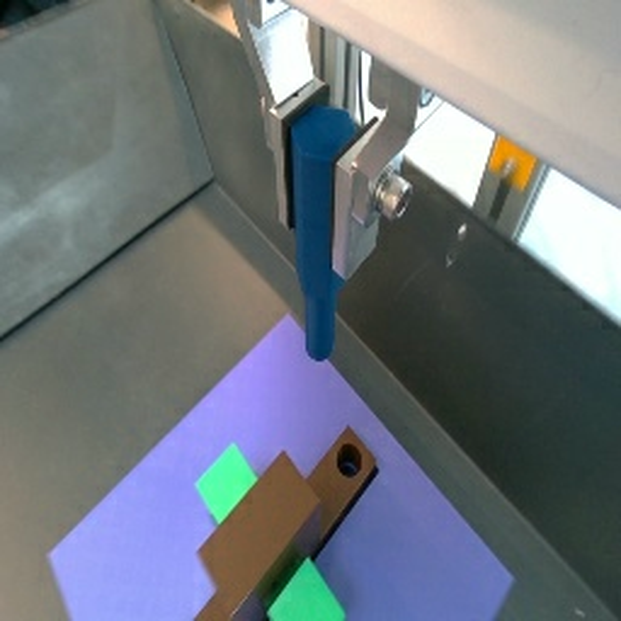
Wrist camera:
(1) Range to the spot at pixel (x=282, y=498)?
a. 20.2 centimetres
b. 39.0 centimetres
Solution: a.
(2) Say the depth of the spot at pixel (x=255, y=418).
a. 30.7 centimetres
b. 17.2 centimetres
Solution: a.
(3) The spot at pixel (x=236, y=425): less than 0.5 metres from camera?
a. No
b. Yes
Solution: b.
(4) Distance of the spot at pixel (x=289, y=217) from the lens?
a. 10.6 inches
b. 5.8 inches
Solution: b.
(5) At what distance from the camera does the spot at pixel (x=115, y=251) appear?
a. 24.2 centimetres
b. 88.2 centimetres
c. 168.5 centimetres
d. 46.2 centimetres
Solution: d.
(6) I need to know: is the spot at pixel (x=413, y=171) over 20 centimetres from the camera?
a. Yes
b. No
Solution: a.
